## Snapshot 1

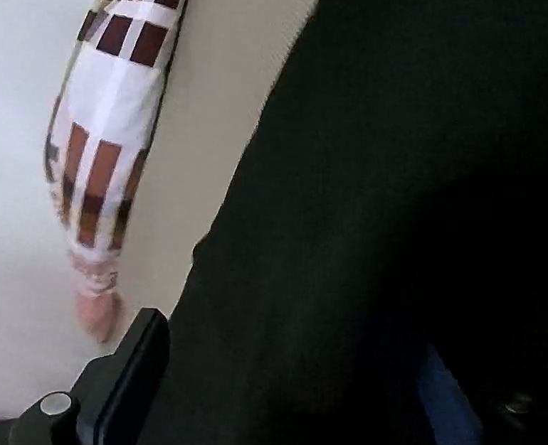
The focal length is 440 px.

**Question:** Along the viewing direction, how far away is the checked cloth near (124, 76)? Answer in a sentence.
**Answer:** That's 496 mm.

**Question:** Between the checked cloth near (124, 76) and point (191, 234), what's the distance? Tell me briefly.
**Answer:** Roughly 277 mm.

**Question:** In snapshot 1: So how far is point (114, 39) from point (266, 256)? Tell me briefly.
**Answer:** Somewhere around 435 mm.

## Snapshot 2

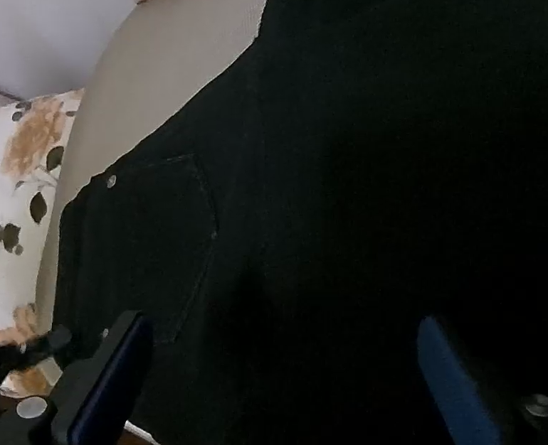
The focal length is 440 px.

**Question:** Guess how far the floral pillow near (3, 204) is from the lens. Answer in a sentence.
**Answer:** Its depth is about 712 mm.

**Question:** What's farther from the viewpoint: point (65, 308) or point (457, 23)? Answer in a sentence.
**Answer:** Point (65, 308) is more distant.

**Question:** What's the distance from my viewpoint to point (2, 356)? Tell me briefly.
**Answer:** Roughly 255 mm.

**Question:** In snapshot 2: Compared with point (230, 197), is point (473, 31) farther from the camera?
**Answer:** Nope.

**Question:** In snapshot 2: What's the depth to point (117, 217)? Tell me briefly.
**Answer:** 298 mm, roughly.

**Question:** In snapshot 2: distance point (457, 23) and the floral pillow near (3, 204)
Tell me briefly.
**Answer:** ~818 mm

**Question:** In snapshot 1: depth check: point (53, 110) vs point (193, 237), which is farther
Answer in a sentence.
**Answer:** I think point (53, 110).

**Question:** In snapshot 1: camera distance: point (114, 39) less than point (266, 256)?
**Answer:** Nope.

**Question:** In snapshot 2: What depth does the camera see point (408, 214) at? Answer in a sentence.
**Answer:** The camera is 133 mm from point (408, 214).

